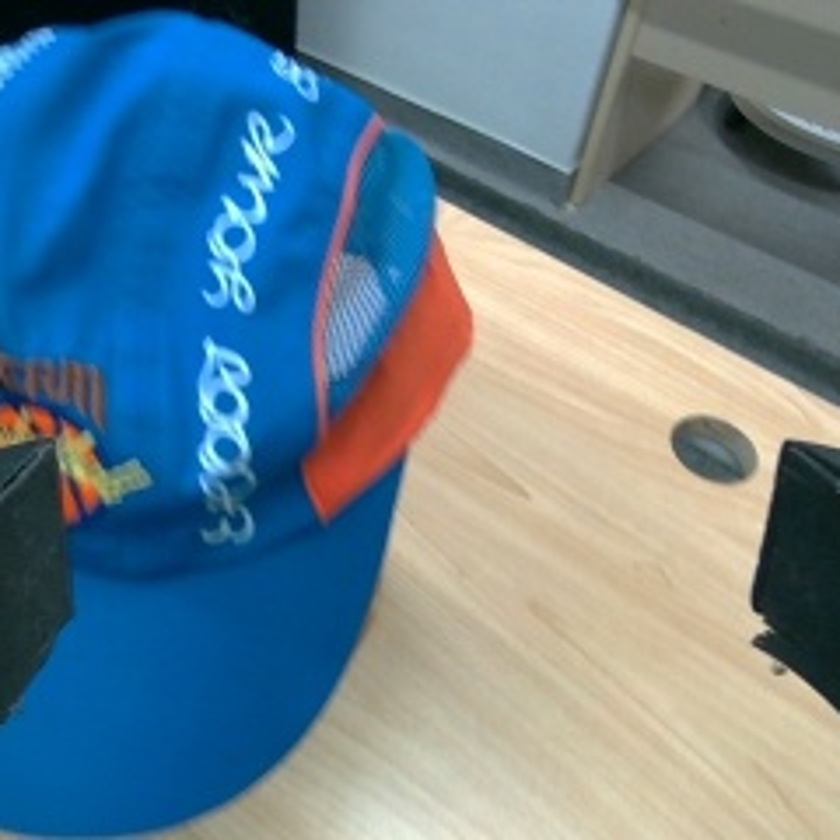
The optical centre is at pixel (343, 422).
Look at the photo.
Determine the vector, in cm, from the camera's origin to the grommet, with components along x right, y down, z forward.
(21.7, 1.6, 44.0)
